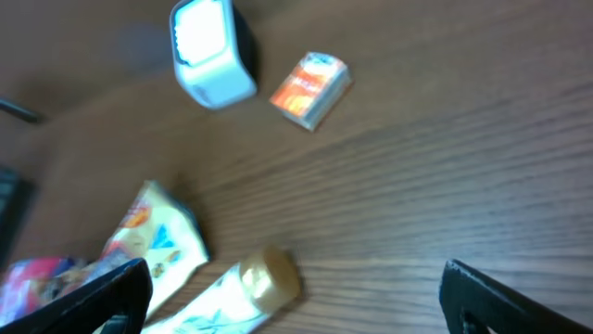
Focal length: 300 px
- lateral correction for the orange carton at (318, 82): 23 millimeters right
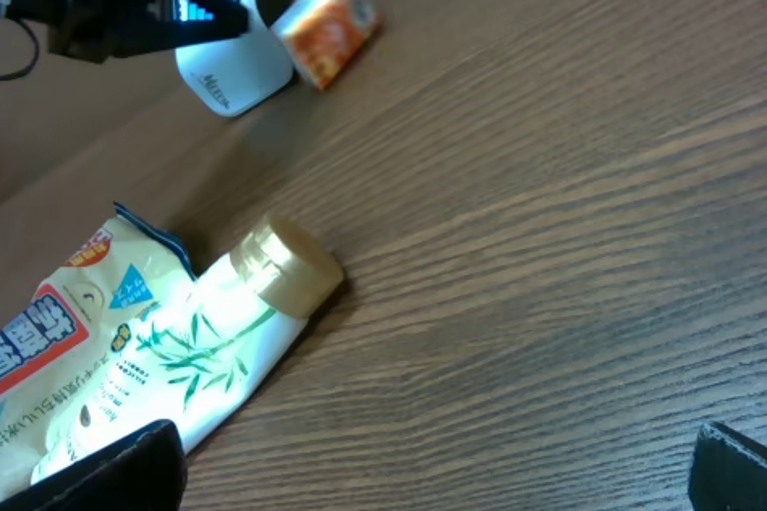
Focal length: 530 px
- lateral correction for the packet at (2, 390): 238 millimeters left
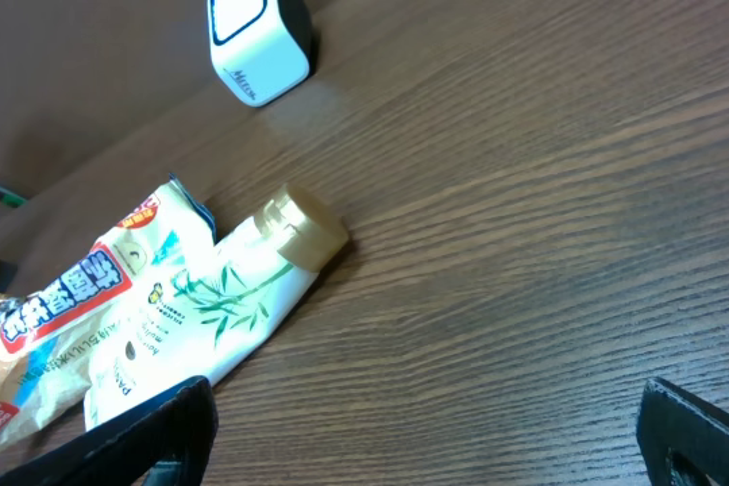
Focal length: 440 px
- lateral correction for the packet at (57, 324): 254 millimeters left
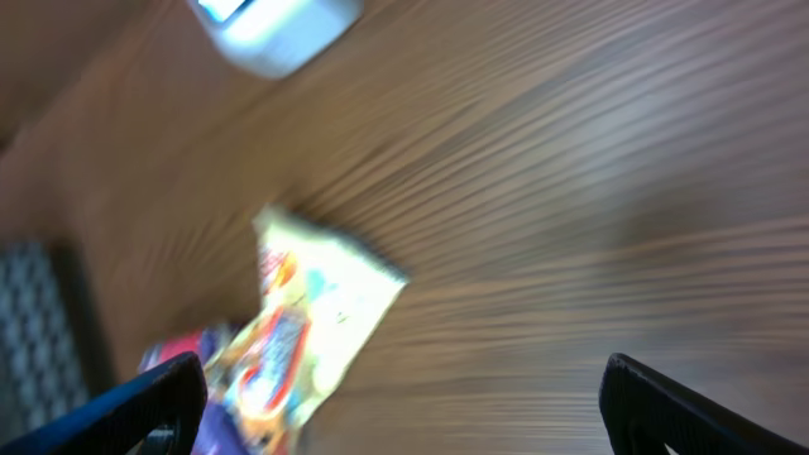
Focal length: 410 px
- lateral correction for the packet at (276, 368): 102 millimeters left
